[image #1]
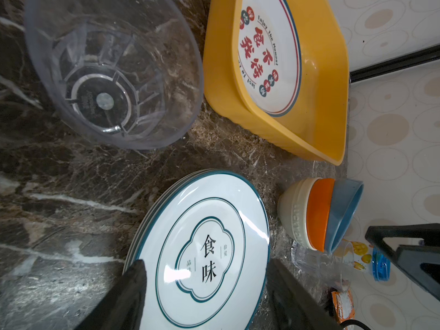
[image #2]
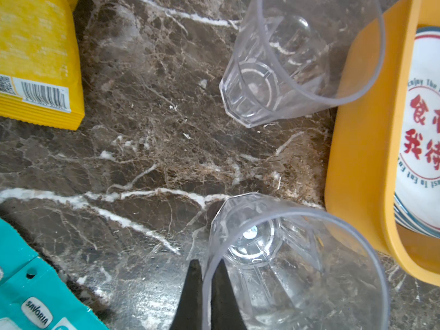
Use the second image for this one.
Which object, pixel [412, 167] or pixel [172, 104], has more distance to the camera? pixel [412, 167]
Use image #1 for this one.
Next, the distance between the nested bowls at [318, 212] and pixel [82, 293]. about 29.4 cm
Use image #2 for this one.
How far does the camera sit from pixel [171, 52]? about 16.7 cm
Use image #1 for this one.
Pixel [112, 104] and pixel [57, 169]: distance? about 6.7 cm
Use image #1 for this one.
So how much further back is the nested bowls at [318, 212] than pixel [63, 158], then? about 14.7 cm
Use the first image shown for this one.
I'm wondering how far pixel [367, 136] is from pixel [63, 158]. about 88.0 cm
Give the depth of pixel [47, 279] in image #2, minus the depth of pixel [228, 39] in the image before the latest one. -4.1 cm
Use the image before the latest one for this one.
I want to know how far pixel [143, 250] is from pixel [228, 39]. about 18.6 cm
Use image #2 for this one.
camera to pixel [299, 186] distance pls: about 20.1 cm
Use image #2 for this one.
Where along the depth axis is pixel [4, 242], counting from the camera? about 11.8 cm
